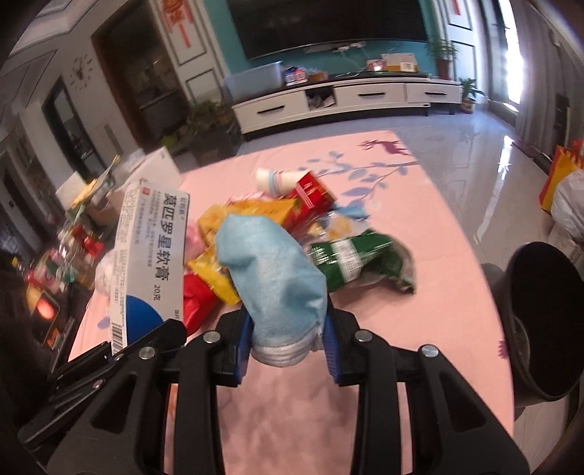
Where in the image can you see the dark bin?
[544, 322]

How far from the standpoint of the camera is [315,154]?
18.79 inches

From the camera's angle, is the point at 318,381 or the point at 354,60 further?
the point at 354,60

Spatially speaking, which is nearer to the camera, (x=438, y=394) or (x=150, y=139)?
(x=438, y=394)

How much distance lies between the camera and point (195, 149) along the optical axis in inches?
70.93

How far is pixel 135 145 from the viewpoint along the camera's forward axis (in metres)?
2.39

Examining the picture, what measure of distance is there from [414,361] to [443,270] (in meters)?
0.21

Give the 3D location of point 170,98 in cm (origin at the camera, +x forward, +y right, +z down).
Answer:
(261.7, -183.0, -213.8)

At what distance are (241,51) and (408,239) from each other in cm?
225.4

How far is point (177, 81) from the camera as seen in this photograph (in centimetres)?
174.8

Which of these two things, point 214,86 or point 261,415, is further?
point 214,86

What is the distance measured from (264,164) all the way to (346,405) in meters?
0.49

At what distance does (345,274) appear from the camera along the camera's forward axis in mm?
183

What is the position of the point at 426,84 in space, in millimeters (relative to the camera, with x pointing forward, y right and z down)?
(1371, 1225, -1370)

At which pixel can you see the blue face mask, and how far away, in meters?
(277, 278), 0.091 meters

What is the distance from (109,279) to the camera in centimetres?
30.4

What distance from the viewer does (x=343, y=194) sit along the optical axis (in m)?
0.36

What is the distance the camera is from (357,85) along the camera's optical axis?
149.8 cm

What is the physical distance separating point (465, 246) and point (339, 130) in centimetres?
165.5
